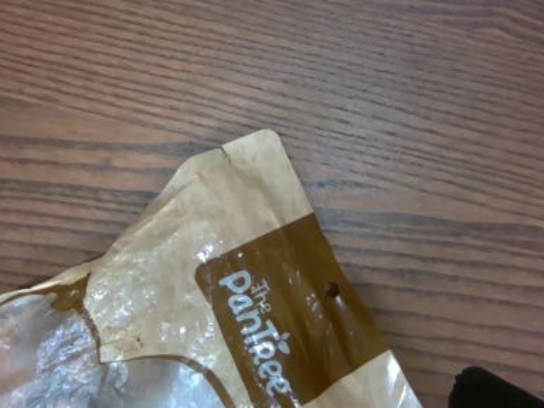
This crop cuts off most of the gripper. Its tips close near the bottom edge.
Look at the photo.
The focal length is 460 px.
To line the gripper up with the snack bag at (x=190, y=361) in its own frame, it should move 0.02 meters left and 0.06 meters down.
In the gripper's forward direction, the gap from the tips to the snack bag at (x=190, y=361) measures 0.08 meters.
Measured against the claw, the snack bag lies left.
